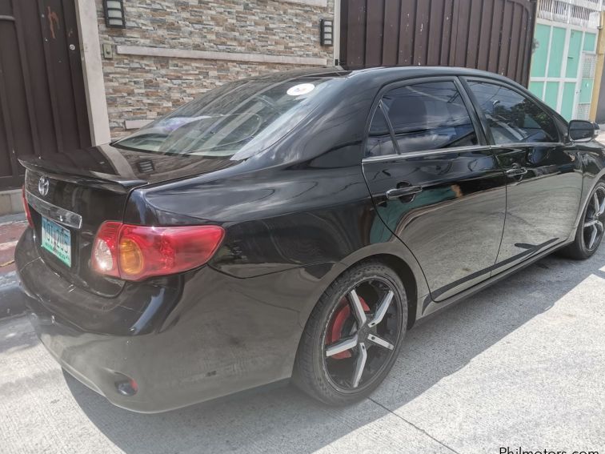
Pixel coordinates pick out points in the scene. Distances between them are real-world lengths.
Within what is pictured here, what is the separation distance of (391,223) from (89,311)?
139 cm

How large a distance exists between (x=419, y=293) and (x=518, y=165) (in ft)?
4.07

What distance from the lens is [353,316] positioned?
95.0 inches

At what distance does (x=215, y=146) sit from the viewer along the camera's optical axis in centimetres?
233

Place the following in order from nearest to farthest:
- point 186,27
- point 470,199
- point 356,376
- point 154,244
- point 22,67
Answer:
point 154,244 < point 356,376 < point 470,199 < point 22,67 < point 186,27

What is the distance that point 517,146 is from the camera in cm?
333

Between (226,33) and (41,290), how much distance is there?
5.85 m

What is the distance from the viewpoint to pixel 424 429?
230cm

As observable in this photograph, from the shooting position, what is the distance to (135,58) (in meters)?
6.35

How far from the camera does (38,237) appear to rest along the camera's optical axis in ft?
8.10

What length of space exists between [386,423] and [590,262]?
3.06 metres

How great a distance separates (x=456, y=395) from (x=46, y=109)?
5.52 m

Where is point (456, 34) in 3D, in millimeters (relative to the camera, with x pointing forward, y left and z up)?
(11063, -3422, 4283)

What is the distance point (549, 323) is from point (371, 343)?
59.8 inches

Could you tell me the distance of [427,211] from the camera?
2616 millimetres

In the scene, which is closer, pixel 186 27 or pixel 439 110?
pixel 439 110

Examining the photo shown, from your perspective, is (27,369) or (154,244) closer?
(154,244)

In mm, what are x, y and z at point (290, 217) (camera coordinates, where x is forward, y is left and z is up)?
(2041, 51, 39)

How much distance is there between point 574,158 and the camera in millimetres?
3902

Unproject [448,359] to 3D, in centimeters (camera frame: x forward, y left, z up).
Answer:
(289, -85, -77)

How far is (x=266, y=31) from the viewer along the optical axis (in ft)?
25.1

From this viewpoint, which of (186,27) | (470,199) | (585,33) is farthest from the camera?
(585,33)

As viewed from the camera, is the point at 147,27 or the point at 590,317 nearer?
the point at 590,317
